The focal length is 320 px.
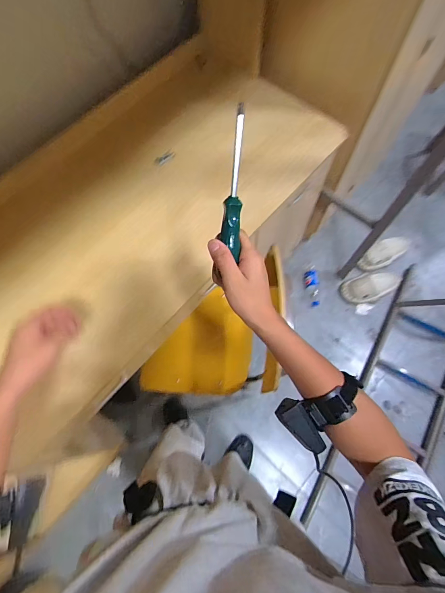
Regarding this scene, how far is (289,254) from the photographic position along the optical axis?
1.449 metres

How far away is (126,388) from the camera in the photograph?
4.442ft

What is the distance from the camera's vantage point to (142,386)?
1021 mm

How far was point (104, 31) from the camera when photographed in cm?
90.9

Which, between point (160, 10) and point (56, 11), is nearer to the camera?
point (56, 11)

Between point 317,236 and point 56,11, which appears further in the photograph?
point 317,236

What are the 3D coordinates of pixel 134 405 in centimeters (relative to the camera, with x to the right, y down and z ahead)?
(-37.4, 46.4, 135.9)

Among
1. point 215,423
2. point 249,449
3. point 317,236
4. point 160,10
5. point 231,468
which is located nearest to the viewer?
point 231,468

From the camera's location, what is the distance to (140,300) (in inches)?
30.20

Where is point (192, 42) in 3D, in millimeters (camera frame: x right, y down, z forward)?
(-94, -798, 1003)

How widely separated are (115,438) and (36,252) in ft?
2.692

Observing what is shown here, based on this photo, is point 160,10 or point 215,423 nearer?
point 160,10

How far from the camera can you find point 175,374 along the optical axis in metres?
1.035

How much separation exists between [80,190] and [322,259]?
1.119m

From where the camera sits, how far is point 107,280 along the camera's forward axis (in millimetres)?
813

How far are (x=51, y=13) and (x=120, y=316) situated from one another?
80.2cm

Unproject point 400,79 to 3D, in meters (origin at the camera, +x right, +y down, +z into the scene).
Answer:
(0.553, -0.673, 0.995)

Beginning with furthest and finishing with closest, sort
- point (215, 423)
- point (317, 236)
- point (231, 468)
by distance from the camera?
point (317, 236), point (215, 423), point (231, 468)

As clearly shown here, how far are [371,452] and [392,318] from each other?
116.3 cm

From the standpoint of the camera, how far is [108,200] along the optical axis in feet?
2.967

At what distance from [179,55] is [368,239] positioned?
904 millimetres

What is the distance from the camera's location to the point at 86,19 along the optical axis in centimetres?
86.9

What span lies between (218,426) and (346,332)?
69.2 centimetres
